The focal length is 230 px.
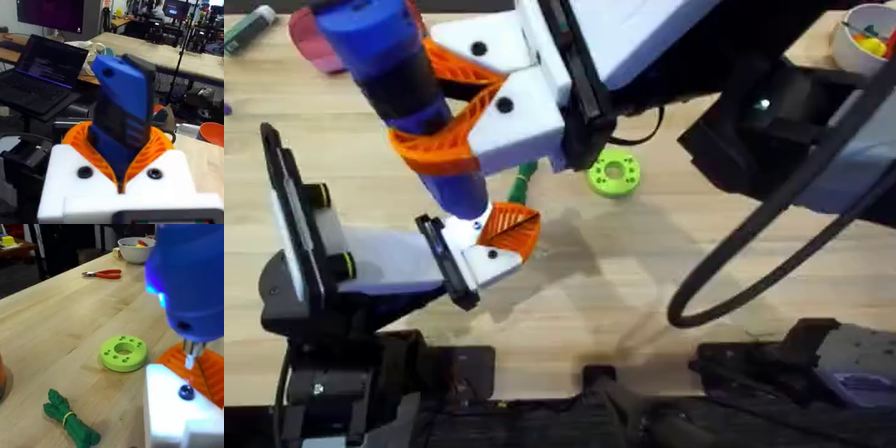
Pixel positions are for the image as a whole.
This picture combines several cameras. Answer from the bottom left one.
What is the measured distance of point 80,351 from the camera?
45.5cm

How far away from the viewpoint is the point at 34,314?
0.582 m

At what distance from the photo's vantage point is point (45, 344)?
479 mm

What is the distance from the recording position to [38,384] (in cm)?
39.0

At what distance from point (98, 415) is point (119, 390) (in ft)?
0.180

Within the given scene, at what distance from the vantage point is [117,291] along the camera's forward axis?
68.2 centimetres

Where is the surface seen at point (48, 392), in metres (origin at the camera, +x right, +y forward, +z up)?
(-0.091, 0.341, -0.082)

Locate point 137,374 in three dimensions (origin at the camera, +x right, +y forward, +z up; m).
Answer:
(0.046, 0.395, -0.067)

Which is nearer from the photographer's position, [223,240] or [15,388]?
[223,240]

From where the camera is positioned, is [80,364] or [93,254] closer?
[80,364]

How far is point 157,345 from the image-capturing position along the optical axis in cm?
45.8

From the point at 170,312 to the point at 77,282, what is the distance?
684mm

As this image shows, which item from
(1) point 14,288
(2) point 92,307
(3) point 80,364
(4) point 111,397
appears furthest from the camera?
(1) point 14,288

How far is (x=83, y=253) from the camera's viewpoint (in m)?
2.519

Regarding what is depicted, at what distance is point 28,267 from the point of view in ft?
11.898

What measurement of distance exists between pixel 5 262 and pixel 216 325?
428.9cm

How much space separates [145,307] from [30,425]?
0.390 m
